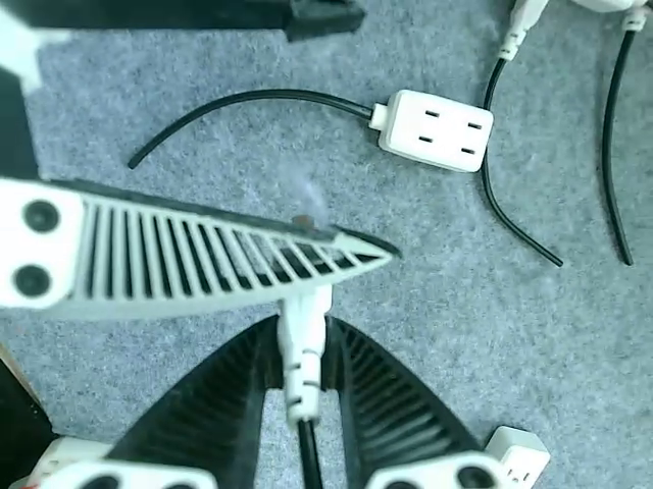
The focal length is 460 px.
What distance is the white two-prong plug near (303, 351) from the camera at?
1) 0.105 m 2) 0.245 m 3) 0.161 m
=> 1)
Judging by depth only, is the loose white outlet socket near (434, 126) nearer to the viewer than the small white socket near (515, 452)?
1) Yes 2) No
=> 1)
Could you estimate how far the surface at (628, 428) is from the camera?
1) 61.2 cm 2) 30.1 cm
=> 2)
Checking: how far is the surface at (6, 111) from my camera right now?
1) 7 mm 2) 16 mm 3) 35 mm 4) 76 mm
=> 4)
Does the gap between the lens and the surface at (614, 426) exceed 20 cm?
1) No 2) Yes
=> 2)
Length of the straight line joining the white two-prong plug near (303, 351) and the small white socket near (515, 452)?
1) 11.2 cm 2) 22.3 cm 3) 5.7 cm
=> 2)
